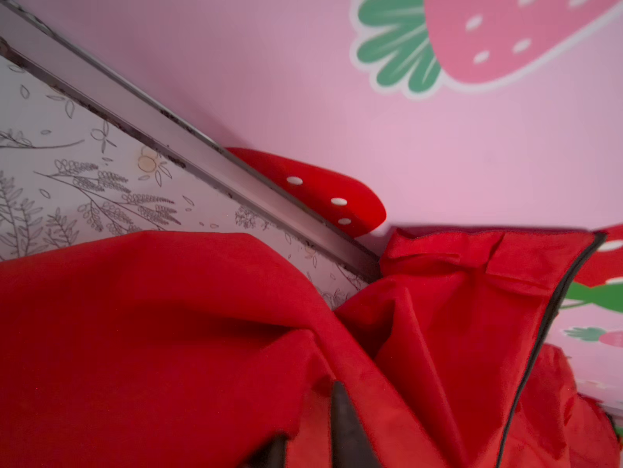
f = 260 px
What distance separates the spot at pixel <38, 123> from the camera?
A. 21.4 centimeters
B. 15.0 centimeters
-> B.
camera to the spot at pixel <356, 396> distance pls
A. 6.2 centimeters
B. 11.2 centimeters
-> B.
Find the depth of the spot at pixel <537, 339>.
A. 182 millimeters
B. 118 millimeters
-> A.
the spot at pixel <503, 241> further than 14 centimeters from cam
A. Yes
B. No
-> A.
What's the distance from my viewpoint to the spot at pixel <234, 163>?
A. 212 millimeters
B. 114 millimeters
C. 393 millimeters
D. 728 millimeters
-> A.
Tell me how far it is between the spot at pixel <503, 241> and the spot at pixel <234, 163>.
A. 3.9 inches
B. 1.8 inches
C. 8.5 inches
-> C.
